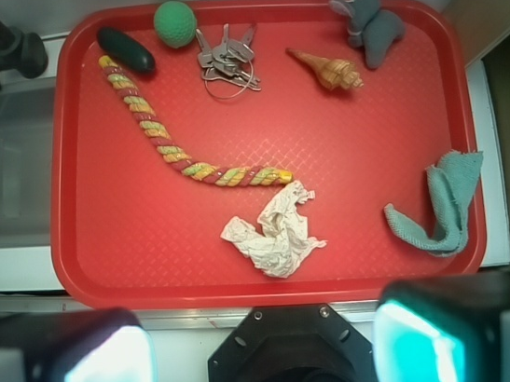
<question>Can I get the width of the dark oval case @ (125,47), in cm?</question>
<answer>2.7 cm</answer>
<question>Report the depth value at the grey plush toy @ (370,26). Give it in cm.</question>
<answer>31.5 cm</answer>
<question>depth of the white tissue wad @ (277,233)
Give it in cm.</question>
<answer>30.7 cm</answer>
